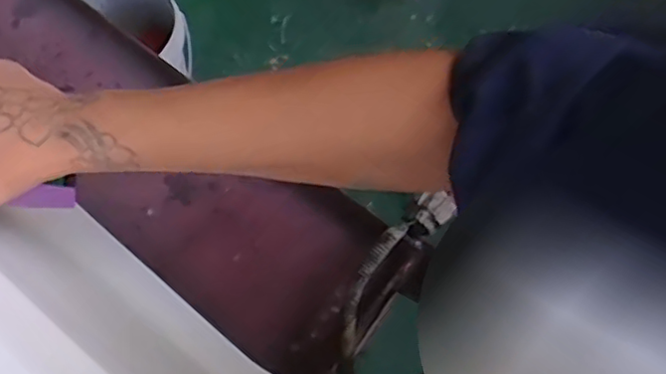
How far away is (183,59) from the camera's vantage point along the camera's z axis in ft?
4.564

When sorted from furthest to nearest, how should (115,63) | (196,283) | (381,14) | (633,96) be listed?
(381,14) → (115,63) → (196,283) → (633,96)

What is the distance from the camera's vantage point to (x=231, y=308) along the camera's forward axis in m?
0.563

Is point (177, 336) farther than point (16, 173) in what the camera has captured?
Yes

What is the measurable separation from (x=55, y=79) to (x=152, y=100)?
377 mm

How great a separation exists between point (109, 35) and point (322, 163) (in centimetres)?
40.1

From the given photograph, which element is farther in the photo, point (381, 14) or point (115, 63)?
point (381, 14)

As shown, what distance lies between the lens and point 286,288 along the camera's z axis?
0.573m

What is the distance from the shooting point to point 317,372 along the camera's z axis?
1.793ft

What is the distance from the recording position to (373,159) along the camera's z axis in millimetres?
347

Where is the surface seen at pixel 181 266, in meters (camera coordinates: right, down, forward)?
(-0.141, 0.073, 0.571)

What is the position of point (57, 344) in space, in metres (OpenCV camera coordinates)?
(-0.146, 0.084, 0.320)

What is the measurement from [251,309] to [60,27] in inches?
14.50

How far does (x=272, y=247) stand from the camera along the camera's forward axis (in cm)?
57.9

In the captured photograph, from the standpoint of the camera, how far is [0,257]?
1.130ft

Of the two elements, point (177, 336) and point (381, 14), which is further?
point (381, 14)

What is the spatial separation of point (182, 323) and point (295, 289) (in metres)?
0.171

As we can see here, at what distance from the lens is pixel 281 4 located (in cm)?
166.6

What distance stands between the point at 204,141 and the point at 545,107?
162mm

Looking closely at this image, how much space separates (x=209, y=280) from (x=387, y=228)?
16.5cm

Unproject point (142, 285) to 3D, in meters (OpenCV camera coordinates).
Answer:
(-0.131, 0.068, 0.421)

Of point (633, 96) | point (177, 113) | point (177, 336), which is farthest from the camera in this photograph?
point (177, 336)

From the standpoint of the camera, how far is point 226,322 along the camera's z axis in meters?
0.560
